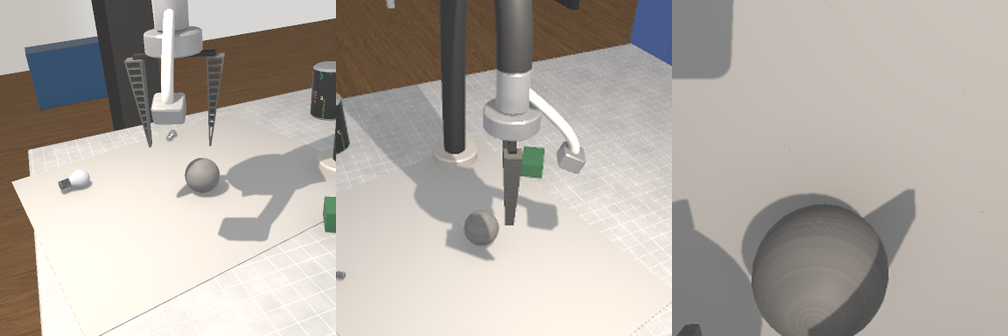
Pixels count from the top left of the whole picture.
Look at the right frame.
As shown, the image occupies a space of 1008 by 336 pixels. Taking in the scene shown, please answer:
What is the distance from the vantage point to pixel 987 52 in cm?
16.4

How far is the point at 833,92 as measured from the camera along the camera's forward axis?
0.175 meters

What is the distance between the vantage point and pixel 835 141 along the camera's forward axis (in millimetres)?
184

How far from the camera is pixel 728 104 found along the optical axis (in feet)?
0.589

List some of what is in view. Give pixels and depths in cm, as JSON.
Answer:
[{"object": "ball", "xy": [819, 275], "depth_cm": 15.3}]

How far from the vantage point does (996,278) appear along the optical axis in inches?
8.33

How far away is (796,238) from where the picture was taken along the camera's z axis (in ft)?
0.524

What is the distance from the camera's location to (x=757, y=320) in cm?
23.0
